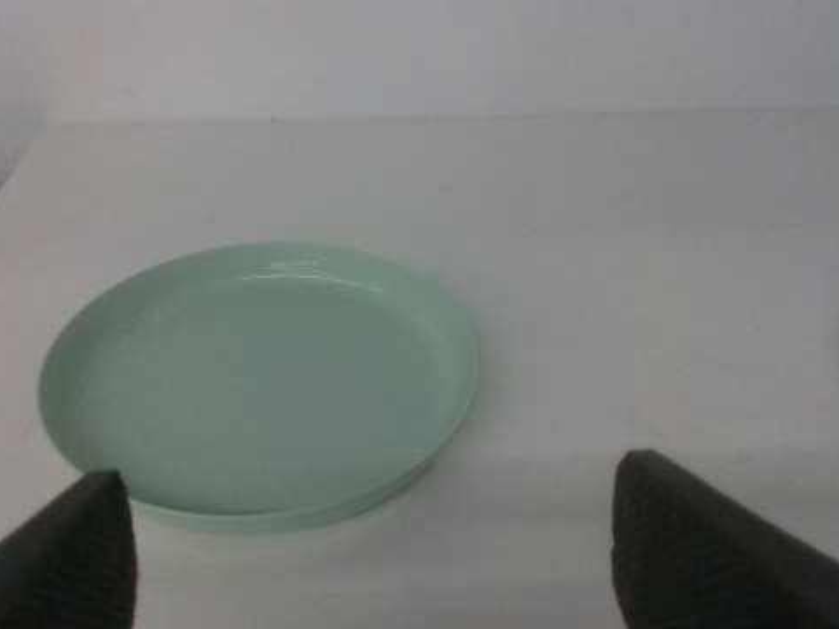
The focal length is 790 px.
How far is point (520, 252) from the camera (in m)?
0.44
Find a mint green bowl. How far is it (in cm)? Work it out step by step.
Location: (259, 376)
Edge pixels: (39, 387), (472, 387)
Size in pixels = 472 - 39 = 433 px
True size: about 17.5 cm
Depth = focal length * true size / size in pixels = 790 * 17.5 / 433 = 31.9 cm
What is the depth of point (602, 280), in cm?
41.0
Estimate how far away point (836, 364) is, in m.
0.35
